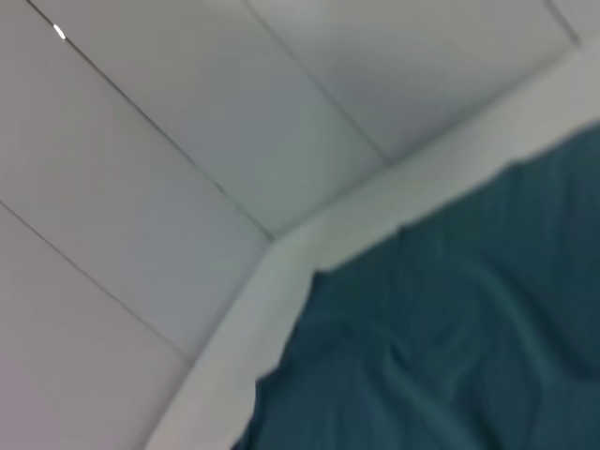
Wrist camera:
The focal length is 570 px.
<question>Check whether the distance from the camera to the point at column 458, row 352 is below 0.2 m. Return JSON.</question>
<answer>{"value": false}</answer>
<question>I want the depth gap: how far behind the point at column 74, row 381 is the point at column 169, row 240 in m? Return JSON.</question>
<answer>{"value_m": 0.232}</answer>
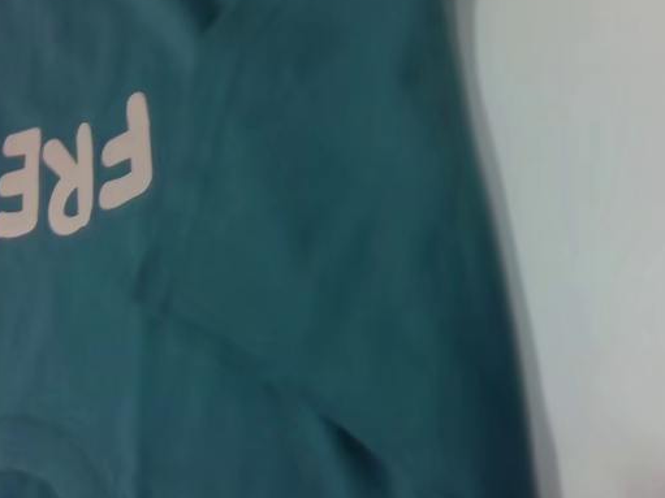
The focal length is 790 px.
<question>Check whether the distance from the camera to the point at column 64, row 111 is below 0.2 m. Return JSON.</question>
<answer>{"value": false}</answer>
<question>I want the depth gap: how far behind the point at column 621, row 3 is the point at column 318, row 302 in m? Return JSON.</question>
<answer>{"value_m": 0.037}</answer>
